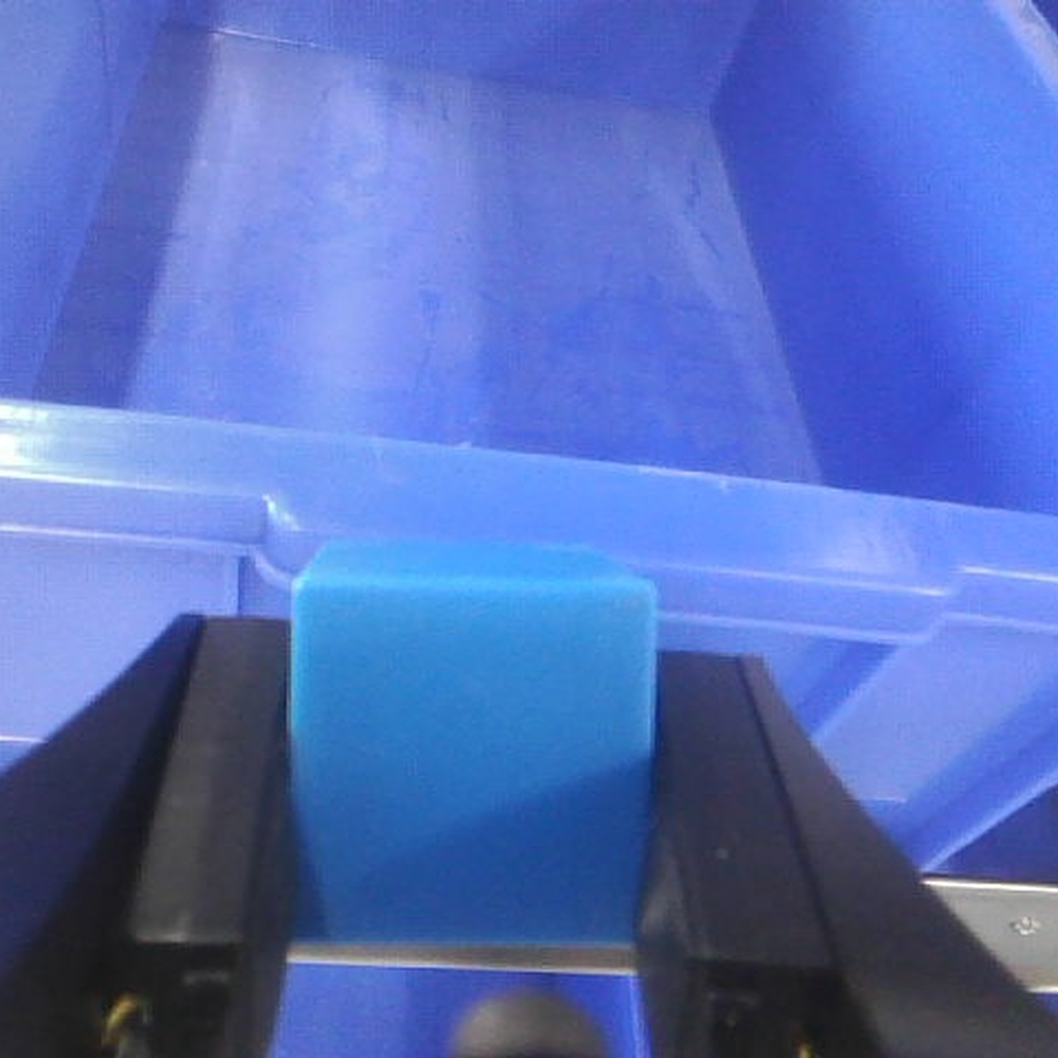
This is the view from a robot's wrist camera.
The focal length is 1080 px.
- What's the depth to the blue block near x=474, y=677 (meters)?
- 0.098 meters
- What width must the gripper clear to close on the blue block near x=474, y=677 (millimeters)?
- 32 millimeters
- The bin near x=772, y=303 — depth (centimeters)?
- 51.9 centimeters
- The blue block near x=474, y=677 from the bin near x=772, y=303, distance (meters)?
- 0.460 meters
